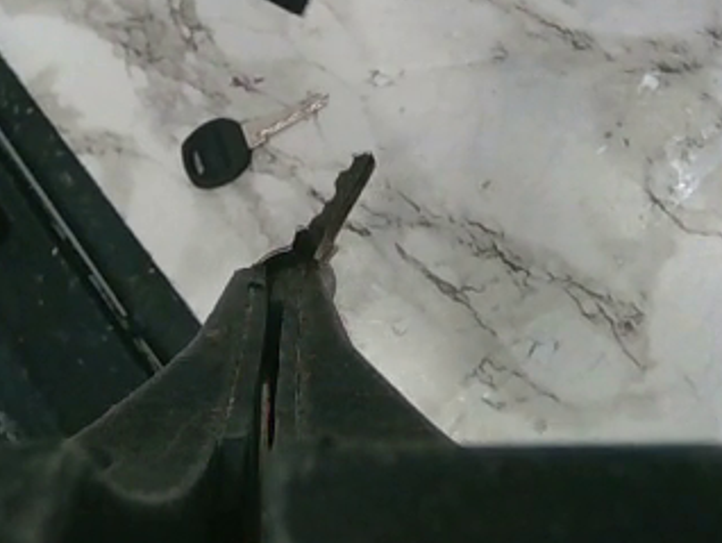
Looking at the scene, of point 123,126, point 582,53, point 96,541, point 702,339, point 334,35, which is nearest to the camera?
point 96,541

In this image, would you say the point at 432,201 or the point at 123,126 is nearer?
the point at 432,201

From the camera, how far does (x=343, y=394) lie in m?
0.093

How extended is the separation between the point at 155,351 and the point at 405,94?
5.53 inches

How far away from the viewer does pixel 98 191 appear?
37.5 centimetres

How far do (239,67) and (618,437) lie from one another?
198 millimetres

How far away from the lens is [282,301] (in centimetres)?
12.7

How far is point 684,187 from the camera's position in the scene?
0.940ft

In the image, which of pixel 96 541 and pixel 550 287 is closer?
pixel 96 541

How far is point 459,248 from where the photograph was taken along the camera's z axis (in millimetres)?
311

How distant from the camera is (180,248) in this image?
1.157 ft

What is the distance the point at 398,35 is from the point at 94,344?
0.174 m

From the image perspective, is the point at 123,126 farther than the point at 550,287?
Yes

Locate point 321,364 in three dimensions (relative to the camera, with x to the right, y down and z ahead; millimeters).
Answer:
(-5, 10, 101)

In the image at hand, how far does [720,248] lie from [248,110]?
18.0cm

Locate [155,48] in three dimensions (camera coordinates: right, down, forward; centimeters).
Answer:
(-8.8, -9.5, 37.1)

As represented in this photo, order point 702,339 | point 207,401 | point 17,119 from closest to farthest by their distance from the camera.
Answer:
point 207,401 < point 702,339 < point 17,119

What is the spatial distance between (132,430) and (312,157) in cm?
26.0

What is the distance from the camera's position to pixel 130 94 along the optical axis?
1.224 feet

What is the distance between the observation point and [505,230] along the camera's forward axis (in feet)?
1.003

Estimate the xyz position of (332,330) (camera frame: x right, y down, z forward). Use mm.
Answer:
(-4, 7, 114)

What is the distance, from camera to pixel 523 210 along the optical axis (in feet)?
0.999

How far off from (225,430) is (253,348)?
24 millimetres
